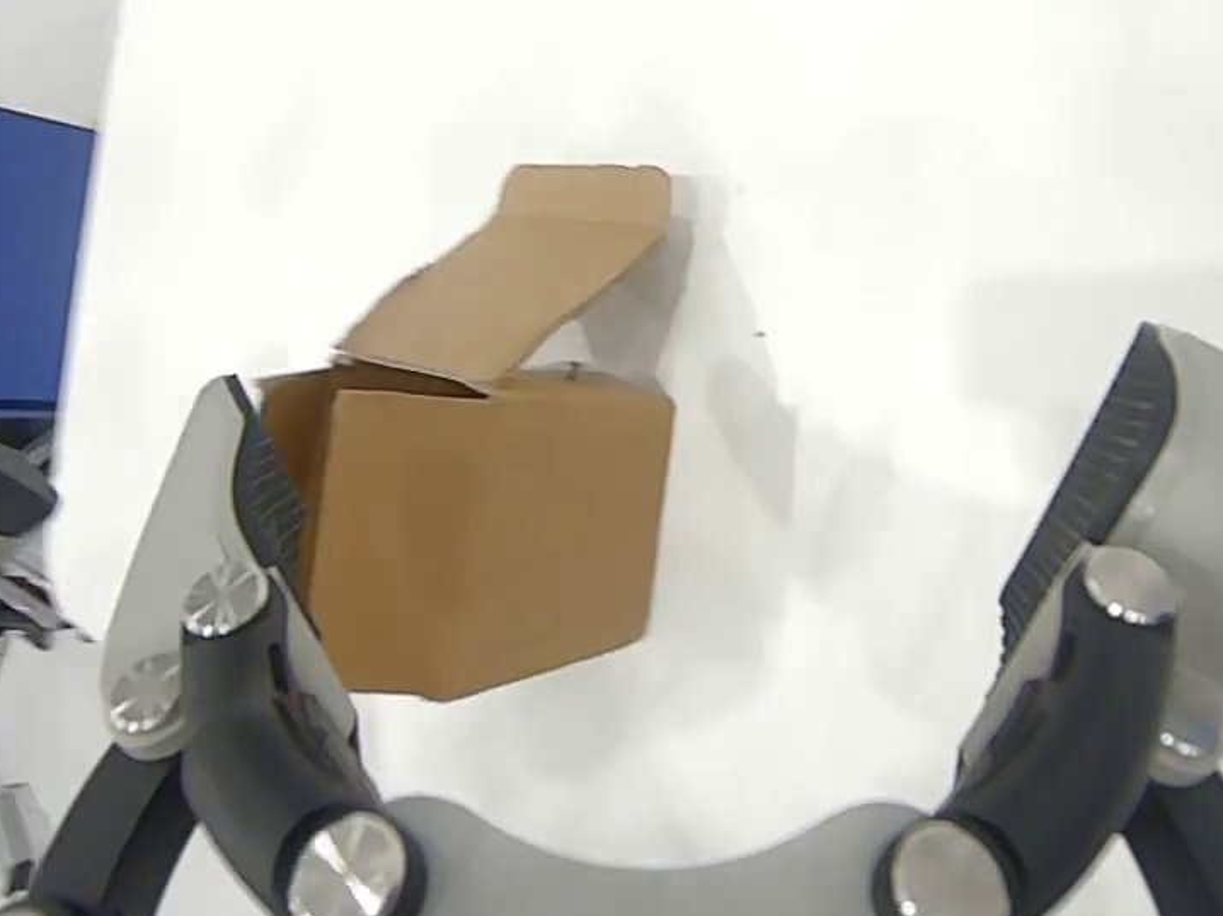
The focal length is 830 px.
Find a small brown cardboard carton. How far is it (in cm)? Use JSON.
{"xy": [482, 508], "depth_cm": 20.4}
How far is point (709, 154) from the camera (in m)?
0.27
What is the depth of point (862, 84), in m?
0.24
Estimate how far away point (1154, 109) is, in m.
0.20
